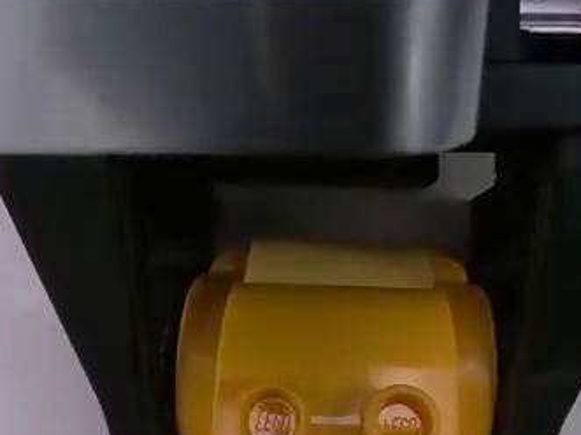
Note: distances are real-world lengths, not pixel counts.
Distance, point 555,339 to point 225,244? approx. 8.2 centimetres
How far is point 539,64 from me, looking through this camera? approx. 8.9 centimetres
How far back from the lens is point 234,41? approx. 5.6 centimetres
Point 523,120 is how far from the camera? approx. 8.8 centimetres
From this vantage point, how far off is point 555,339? approx. 9.3 centimetres
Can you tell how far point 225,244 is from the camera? approx. 15.6 centimetres
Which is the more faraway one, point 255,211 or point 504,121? point 255,211
